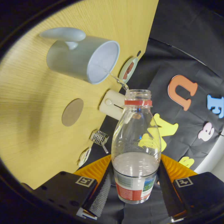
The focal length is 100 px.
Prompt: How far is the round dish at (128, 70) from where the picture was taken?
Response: 560 millimeters

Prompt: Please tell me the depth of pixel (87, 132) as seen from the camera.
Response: 535 millimeters

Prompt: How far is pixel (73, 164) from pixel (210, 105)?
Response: 1390 millimeters

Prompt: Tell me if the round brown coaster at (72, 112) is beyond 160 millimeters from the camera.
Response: yes

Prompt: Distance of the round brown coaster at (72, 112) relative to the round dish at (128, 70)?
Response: 428 millimeters

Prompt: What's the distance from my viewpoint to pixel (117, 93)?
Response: 520 millimeters

